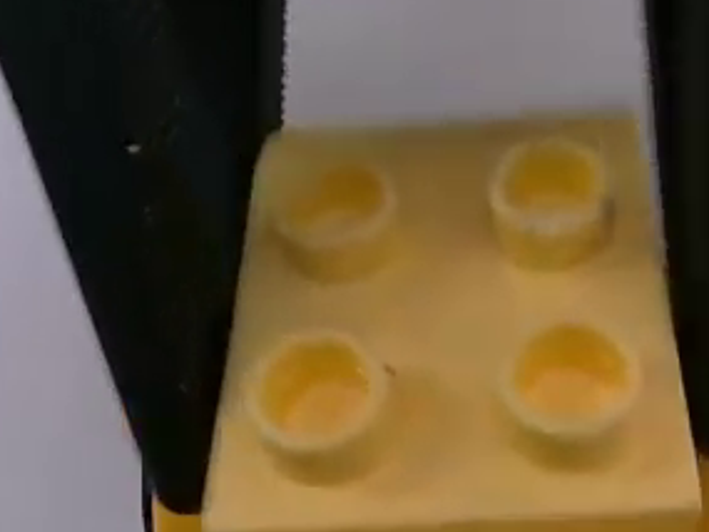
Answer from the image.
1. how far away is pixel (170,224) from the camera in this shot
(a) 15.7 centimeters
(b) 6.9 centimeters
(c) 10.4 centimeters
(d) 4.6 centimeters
(b)
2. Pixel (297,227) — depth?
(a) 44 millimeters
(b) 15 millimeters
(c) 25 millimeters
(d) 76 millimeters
(d)
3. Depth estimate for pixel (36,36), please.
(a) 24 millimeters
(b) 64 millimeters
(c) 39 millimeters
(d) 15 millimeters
(b)
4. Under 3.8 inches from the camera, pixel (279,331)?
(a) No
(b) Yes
(b)
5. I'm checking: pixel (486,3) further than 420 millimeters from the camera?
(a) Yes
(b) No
(b)
